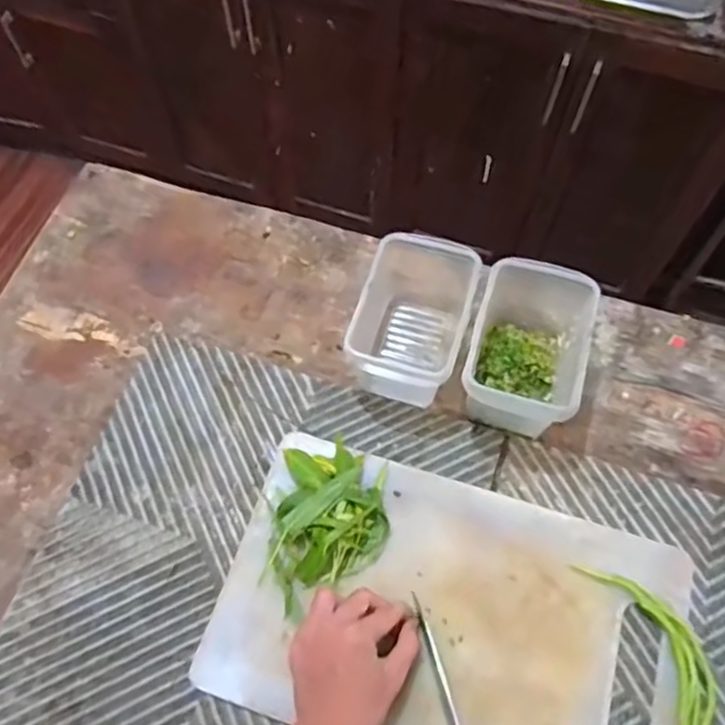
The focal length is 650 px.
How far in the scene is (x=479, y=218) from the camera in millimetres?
1560

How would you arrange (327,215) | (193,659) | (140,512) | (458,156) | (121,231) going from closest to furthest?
1. (193,659)
2. (140,512)
3. (121,231)
4. (458,156)
5. (327,215)

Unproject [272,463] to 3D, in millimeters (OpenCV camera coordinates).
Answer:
(-91, 102, 652)

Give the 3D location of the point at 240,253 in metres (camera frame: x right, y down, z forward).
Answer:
(-0.147, -0.131, 0.787)

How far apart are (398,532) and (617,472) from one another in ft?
0.73

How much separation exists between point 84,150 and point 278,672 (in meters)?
1.91

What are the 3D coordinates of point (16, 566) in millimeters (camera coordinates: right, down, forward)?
(-333, 196, 610)

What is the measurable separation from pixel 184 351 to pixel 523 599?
1.408 ft

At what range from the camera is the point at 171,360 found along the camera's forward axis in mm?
711

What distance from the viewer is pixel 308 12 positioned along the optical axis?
136.5cm

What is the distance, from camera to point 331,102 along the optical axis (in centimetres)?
153.3

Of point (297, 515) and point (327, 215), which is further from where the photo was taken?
point (327, 215)

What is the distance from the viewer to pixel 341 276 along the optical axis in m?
0.77

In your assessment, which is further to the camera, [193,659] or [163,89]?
[163,89]

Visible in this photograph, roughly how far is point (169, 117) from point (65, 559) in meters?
1.60

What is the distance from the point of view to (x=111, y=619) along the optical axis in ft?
1.91

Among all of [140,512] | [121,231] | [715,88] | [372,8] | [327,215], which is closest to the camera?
[140,512]

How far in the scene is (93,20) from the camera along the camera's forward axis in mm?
1690

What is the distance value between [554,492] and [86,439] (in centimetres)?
48.0

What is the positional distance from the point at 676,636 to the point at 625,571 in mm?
64

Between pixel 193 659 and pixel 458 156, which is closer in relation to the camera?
pixel 193 659

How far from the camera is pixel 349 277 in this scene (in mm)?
769

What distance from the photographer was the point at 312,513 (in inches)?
23.60
